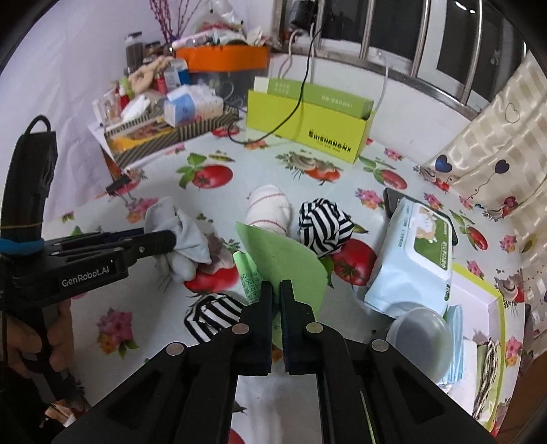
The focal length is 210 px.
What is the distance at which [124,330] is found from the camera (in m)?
0.154

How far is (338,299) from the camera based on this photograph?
0.202 m

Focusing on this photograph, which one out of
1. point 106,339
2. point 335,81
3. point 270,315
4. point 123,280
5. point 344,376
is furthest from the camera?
point 335,81

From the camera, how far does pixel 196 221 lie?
25.4 cm

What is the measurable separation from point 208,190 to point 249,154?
0.401ft

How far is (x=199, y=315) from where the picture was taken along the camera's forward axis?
0.157 metres

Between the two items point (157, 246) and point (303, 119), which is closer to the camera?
point (157, 246)

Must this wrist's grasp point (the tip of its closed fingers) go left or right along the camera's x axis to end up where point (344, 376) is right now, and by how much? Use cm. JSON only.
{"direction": "right", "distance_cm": 2.1}

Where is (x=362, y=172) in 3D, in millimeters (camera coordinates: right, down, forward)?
(173, -116, 371)

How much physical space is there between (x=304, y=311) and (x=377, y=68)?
574mm

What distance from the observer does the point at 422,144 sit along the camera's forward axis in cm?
40.1

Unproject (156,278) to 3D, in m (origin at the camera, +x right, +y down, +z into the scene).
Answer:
(-0.125, 0.050, 0.198)

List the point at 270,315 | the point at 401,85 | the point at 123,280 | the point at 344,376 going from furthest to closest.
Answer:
1. the point at 401,85
2. the point at 123,280
3. the point at 270,315
4. the point at 344,376

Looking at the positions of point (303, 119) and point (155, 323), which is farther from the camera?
point (303, 119)

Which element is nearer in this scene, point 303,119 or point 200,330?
point 200,330

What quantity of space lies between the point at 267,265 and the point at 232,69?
558 millimetres

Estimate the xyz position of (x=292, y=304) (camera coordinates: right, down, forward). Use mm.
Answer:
(10, 36, 99)

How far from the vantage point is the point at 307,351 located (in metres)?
0.070

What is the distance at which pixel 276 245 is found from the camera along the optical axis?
0.140 metres

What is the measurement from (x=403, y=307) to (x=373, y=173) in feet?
0.975

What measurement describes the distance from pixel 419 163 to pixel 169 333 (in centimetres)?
61.7

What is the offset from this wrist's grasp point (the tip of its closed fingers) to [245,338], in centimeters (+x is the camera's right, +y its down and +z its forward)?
(-1.2, 0.5, -5.5)

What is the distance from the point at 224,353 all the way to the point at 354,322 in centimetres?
16.2

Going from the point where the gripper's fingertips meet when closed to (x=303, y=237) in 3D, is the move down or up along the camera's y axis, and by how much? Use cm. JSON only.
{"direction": "up", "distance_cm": 3.1}

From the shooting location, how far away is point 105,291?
0.576 ft

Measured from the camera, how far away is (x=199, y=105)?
42.5cm

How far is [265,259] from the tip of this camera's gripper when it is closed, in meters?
0.020
